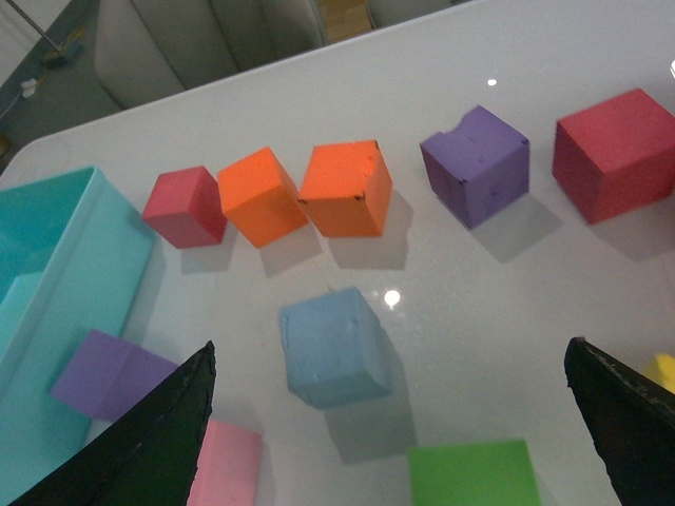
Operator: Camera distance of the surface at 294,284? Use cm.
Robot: 39.4
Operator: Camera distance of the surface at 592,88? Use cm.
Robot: 38.4
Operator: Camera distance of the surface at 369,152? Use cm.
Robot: 36.1
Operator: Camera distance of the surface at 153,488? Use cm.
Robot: 7.3
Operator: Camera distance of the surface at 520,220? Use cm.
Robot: 34.5
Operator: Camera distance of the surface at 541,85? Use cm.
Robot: 40.8
